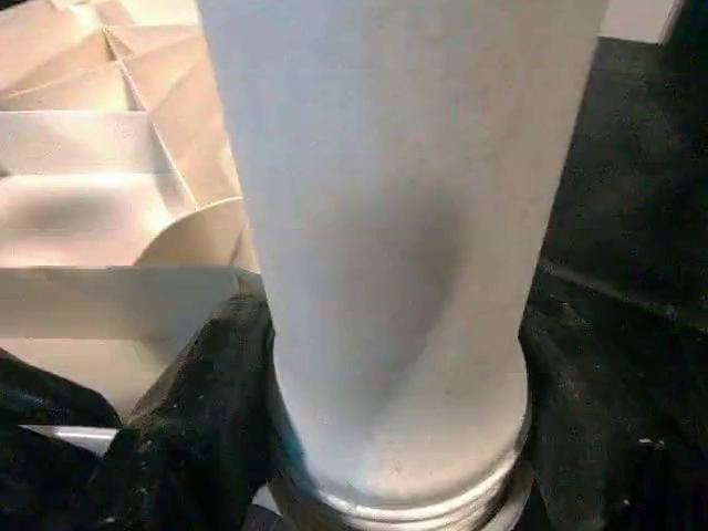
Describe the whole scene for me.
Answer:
A large, pale, rounded column fills the middle of the view, with dark gripper-like shapes on either side of its lower end. To the left is a cream-coloured piece with raised ribs that divide it into sections. The right side is mostly dark.
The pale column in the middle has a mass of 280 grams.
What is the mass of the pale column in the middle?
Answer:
The pale column has a mass of 280 grams.
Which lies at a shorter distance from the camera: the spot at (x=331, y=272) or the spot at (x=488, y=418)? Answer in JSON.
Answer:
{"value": "spot at (x=331, y=272)"}
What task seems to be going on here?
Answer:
Gripping or positioning a pale cylindrical part
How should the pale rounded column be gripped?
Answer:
Evenly from both sides, without squeezing too hard
